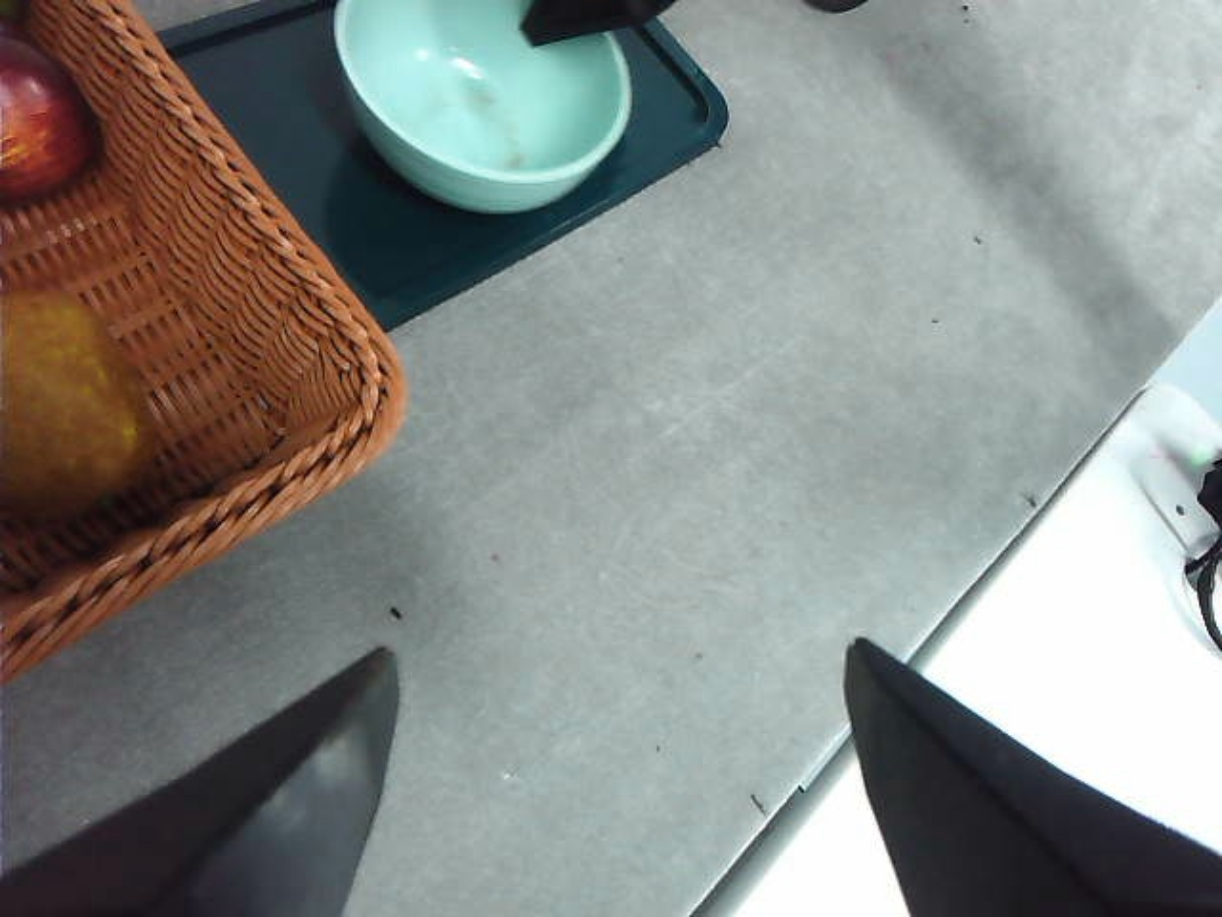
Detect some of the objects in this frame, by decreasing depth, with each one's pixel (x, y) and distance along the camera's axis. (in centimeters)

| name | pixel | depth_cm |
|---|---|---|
| mint green bowl | [451, 94] | 41.4 |
| dark teal tray | [270, 69] | 39.0 |
| brown wicker basket | [270, 384] | 32.2 |
| red apple | [48, 132] | 28.8 |
| yellow brown fruit | [77, 425] | 26.6 |

